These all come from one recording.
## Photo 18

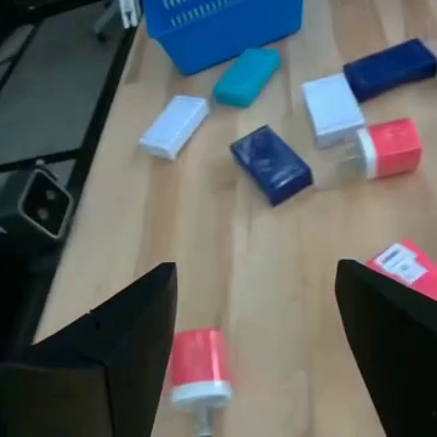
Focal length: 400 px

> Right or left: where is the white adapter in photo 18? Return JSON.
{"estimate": "right"}
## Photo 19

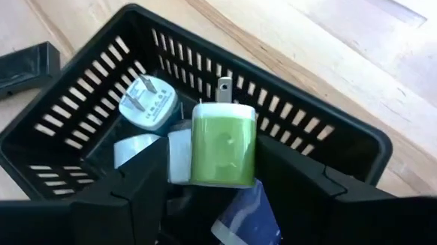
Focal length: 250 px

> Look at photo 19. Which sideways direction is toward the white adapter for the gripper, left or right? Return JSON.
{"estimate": "left"}
